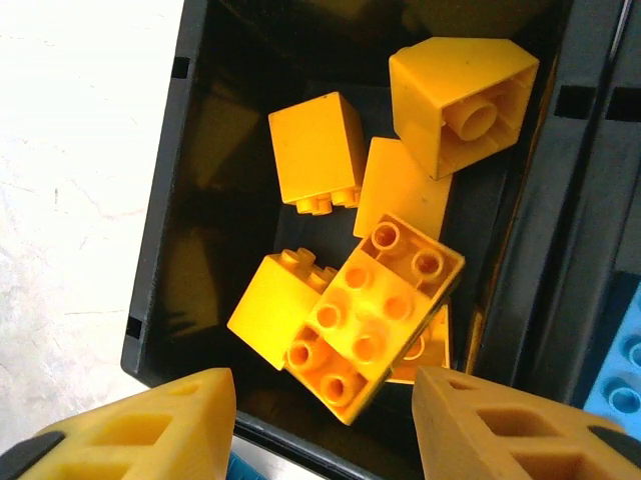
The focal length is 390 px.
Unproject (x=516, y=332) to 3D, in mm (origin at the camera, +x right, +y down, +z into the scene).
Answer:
(45, 21, 89)

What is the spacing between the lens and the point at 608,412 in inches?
5.08

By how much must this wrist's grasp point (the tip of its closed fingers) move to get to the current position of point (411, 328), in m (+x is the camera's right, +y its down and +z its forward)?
(0.028, -0.008, 0.030)

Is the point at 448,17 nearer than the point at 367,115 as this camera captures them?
Yes

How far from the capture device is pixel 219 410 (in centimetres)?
8.1

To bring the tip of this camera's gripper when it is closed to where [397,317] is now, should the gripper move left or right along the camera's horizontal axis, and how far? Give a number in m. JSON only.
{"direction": "right", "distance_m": 0.024}

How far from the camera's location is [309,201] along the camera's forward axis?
16.0 cm

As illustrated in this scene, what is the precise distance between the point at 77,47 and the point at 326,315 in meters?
0.252

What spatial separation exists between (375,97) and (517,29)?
7.7 centimetres

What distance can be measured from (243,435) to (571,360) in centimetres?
12.6

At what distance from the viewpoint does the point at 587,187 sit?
83 mm

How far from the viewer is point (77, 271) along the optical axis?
25.9cm

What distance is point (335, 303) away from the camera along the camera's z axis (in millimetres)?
133

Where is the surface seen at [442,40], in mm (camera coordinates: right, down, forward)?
(37, -58, 113)

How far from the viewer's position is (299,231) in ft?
0.632

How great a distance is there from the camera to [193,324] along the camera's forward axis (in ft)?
0.495

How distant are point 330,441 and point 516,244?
0.105 meters

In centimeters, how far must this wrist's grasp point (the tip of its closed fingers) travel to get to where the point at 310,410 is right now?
8.4

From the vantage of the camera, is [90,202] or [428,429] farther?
[90,202]

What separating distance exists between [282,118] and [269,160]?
0.80 inches

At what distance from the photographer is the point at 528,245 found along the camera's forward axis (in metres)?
0.087

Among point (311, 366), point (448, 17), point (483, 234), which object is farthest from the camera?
point (483, 234)

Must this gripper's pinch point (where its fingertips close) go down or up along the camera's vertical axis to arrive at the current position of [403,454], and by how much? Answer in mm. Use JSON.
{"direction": "down", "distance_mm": 46}

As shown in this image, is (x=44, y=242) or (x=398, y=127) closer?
(x=398, y=127)

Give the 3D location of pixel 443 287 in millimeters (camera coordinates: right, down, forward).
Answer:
(40, 15, 123)

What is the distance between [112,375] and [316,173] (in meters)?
0.195

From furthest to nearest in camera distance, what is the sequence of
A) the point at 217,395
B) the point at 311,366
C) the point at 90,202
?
the point at 90,202
the point at 311,366
the point at 217,395
